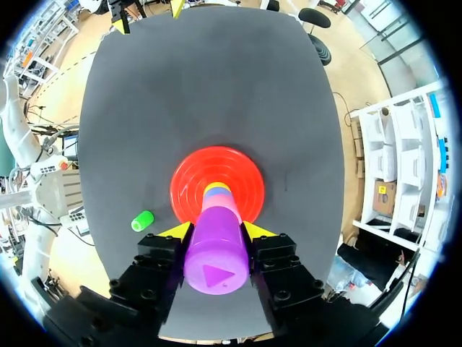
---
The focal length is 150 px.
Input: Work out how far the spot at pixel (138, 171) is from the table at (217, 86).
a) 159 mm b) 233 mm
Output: b
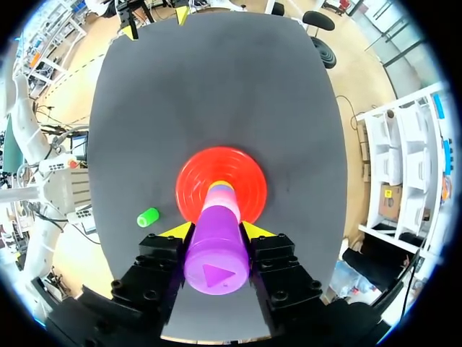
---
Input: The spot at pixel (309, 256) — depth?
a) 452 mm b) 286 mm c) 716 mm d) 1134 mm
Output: b
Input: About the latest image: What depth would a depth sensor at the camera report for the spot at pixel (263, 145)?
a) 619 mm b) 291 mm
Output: b
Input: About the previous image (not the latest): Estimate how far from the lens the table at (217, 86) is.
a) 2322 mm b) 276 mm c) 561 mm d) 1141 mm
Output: b
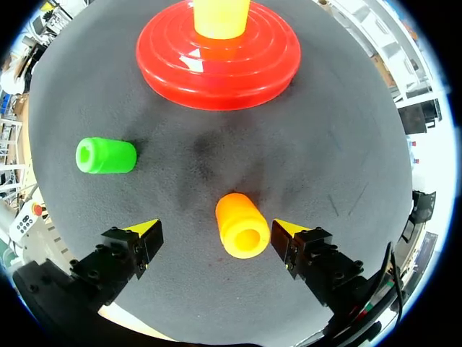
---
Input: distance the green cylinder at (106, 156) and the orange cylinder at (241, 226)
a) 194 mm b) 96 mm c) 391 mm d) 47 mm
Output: b
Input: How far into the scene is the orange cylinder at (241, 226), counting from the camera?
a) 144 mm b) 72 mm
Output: b
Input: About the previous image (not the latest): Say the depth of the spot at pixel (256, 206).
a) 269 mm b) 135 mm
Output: a
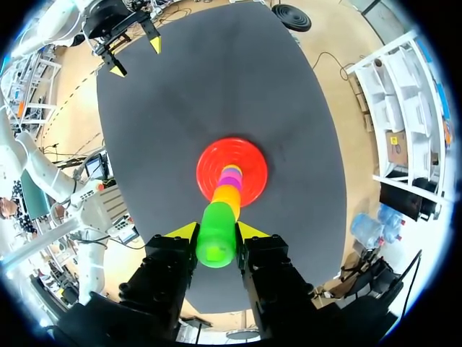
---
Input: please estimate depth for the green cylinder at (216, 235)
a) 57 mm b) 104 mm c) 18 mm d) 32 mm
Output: b
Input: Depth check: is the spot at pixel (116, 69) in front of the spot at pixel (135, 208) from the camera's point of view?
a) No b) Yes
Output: b
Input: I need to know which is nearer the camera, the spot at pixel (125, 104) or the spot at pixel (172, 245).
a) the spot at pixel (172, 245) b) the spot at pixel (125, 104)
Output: a
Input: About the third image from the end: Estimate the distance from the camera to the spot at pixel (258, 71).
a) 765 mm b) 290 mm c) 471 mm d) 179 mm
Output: b
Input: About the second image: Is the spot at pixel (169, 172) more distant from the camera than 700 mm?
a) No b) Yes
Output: a
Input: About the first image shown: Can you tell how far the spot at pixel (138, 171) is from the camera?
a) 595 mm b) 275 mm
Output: b
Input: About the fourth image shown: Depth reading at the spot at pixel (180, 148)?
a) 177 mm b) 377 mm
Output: b
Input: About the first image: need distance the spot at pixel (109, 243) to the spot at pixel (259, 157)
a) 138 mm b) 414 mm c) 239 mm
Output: b
